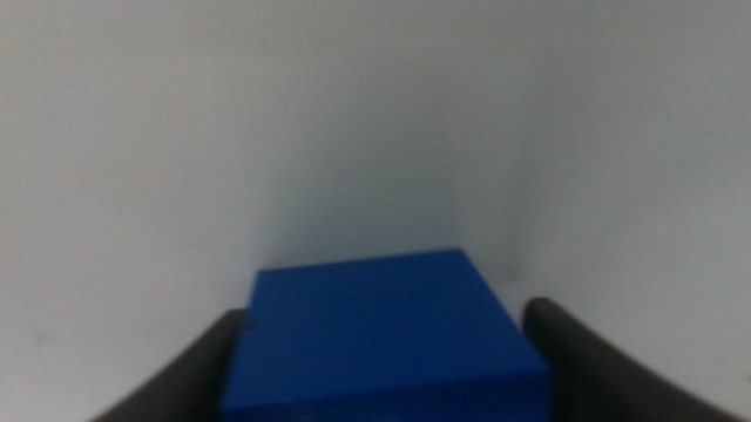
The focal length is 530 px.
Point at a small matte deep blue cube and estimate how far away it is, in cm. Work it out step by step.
Pixel: (381, 340)
Edge pixels: (239, 335), (522, 335)
Span in pixels = 522 - 239 = 283 px
Physical span ≈ 5.4 cm
Depth = focal length × physical span / span in pixels = 530 × 5.4 / 283 = 10.1 cm
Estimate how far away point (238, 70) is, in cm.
11.4
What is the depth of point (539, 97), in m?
0.12
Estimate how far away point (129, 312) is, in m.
0.12
